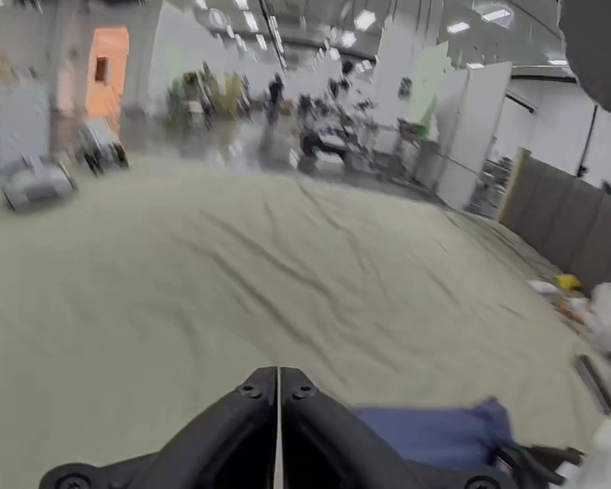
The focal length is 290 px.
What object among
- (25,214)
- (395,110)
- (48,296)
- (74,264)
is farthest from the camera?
(395,110)

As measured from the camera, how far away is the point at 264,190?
2.722 ft

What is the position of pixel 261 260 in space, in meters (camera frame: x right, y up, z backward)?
(-0.074, -0.028, -0.483)

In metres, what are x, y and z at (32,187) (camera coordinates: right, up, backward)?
(-0.590, 0.127, -0.433)

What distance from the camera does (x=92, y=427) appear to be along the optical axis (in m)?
0.171

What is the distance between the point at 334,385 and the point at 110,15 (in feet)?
27.334

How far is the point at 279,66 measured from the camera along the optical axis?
622.4 centimetres

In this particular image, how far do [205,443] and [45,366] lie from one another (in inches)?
11.28

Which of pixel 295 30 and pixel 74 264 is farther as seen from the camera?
pixel 295 30

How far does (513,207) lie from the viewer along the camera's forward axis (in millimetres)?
1113

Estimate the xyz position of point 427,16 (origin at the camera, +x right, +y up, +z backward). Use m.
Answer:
(2.662, 4.709, -4.470)

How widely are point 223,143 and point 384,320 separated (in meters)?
4.205

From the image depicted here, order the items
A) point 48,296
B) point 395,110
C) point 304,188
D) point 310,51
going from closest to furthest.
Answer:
point 48,296 < point 304,188 < point 395,110 < point 310,51

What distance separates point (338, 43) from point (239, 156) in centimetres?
493.8

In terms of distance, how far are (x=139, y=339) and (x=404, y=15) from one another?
6.829 meters

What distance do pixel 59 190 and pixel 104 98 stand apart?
711.1 cm

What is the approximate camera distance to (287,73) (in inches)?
247.46

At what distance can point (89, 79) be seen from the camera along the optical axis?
4.815 meters

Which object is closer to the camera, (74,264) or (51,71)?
(74,264)

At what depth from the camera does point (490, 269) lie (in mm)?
695

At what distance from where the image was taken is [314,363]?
31.6 cm

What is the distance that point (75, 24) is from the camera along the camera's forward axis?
3.956m
